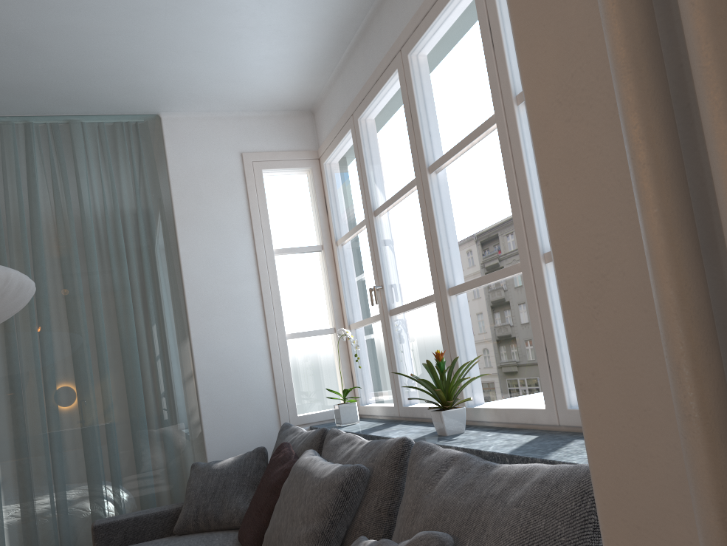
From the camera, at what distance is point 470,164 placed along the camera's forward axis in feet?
85.9

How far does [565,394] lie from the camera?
2.06m

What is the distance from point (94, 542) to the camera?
3.10 meters

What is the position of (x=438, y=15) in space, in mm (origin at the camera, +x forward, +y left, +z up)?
(2624, -291, 1002)

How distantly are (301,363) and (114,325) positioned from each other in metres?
27.8

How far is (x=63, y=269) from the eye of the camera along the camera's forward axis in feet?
11.9

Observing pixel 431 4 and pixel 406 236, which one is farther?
pixel 406 236

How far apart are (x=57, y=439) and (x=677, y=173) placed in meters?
3.70

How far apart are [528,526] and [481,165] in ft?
84.3

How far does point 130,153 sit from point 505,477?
323 cm

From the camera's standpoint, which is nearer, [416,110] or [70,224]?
[416,110]

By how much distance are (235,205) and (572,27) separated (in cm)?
366

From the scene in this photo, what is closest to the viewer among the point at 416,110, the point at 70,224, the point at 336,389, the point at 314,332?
the point at 416,110

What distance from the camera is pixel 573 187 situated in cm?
50

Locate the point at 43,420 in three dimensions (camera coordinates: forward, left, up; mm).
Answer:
(3452, 1719, -788)

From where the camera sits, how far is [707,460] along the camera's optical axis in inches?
14.0

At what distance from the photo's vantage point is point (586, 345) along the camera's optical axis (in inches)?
19.6

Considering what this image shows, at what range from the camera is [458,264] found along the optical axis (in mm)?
34293

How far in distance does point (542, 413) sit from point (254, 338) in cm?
214

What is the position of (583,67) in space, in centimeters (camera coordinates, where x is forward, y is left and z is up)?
(48, -16, 15)

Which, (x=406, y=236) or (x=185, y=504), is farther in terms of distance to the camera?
(x=406, y=236)

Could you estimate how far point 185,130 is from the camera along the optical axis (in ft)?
13.1

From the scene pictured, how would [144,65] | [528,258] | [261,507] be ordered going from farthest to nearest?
1. [144,65]
2. [261,507]
3. [528,258]
